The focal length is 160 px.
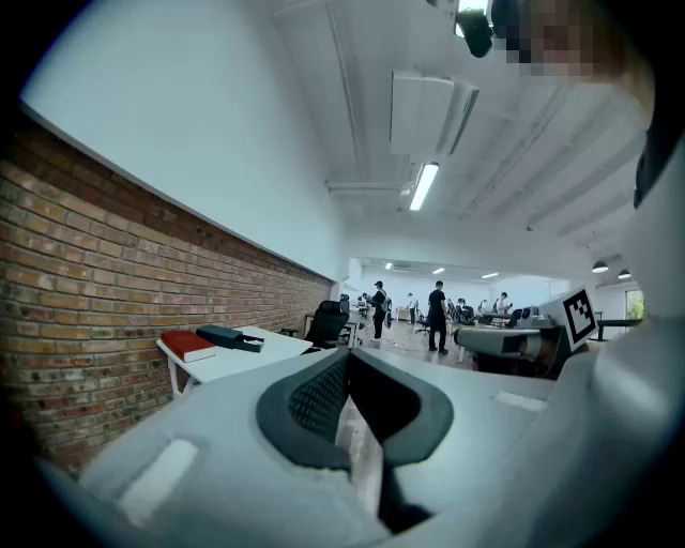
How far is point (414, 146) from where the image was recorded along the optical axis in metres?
1.438

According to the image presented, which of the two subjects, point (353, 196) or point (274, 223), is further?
point (353, 196)

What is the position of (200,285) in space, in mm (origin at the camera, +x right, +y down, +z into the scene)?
(-893, 88, 802)

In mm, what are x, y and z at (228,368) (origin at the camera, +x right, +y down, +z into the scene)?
(-517, 435, 561)

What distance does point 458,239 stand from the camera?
10.993 feet

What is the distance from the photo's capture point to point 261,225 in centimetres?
113.4

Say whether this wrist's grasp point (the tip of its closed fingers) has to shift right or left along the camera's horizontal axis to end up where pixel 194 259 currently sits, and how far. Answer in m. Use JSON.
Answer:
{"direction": "left", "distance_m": 0.897}

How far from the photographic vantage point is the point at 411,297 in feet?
17.040

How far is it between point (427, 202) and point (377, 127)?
2.073 meters

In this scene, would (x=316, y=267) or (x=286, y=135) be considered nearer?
(x=286, y=135)

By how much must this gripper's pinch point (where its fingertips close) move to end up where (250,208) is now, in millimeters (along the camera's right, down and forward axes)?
(-663, -494, 883)

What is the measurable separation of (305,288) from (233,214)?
5.465 feet

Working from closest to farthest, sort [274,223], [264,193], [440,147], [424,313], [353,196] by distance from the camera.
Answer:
[264,193], [274,223], [440,147], [353,196], [424,313]

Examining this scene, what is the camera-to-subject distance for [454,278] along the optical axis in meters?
4.862

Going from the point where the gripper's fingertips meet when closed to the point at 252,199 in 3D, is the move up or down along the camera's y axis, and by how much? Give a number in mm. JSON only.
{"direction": "up", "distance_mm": 558}

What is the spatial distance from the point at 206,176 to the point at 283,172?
0.783 metres

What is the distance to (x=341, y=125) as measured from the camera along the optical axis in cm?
162.9

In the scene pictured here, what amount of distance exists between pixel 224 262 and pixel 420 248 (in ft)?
11.930

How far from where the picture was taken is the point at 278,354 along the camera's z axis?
851 millimetres

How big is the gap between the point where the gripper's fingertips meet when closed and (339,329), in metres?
2.006

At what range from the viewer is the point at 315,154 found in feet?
5.924

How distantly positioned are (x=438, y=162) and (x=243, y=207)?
2157 millimetres

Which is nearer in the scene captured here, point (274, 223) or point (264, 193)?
point (264, 193)

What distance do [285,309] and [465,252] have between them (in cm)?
398.0

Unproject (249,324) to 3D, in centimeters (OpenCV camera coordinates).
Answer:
(-84.1, 47.7, 127.1)

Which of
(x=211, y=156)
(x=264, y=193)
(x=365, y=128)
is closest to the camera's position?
(x=211, y=156)

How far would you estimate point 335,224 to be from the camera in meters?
3.097
